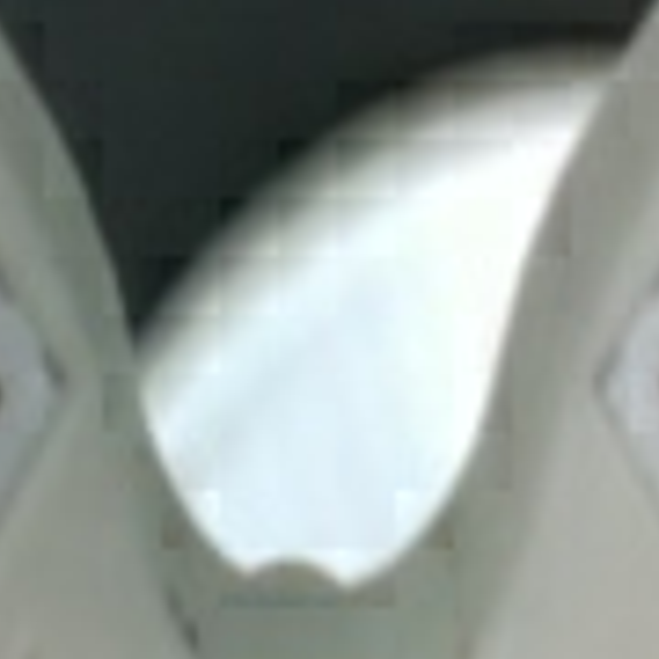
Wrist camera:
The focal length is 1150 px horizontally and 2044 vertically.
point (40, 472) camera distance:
2.4 inches
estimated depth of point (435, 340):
7.6 inches
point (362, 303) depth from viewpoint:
7.5 inches
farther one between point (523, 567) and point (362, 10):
Point (362, 10)
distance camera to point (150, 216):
7.3 inches
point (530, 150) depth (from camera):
7.4 inches
